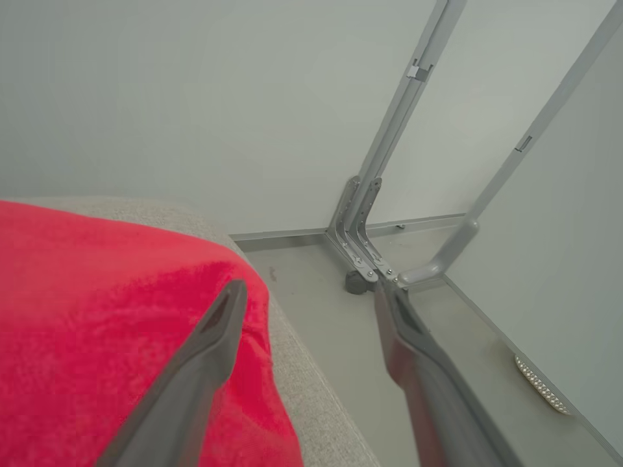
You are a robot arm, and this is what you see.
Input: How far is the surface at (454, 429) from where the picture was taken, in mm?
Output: ~62 millimetres
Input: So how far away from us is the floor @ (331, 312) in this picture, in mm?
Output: ~770 millimetres
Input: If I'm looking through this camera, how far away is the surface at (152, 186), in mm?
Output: ~561 millimetres
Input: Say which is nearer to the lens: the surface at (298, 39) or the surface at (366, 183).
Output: The surface at (298, 39)
